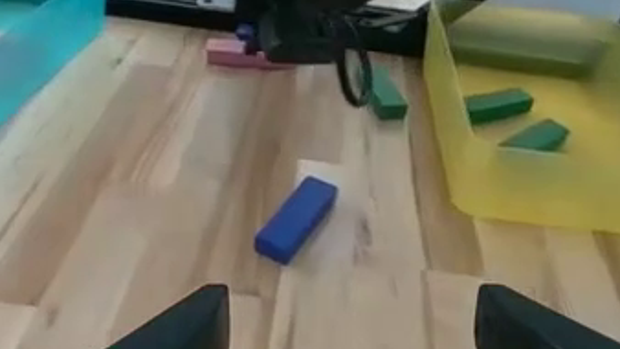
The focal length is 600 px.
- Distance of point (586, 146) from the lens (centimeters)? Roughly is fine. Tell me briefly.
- 52 cm or so.
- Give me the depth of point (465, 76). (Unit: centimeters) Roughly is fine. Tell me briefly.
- About 60 cm.
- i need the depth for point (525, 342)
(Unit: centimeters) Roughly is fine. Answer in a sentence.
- I'd say 9 cm.
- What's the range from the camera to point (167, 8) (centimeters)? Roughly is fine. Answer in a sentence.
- The camera is 62 cm from point (167, 8).
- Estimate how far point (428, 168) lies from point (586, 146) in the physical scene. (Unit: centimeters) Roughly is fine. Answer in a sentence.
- I get 16 cm.
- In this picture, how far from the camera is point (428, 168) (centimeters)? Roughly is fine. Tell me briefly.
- 47 cm from the camera.
